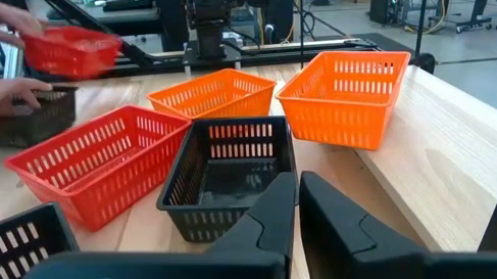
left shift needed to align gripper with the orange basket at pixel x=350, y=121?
no
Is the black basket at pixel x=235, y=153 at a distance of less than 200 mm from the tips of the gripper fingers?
no
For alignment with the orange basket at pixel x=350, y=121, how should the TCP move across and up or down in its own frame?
85 mm right, then 65 mm down
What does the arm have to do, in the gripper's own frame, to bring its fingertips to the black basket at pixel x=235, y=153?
50 mm left, then 126 mm down, then 296 mm forward
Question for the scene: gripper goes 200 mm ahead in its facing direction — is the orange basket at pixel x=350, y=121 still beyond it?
yes
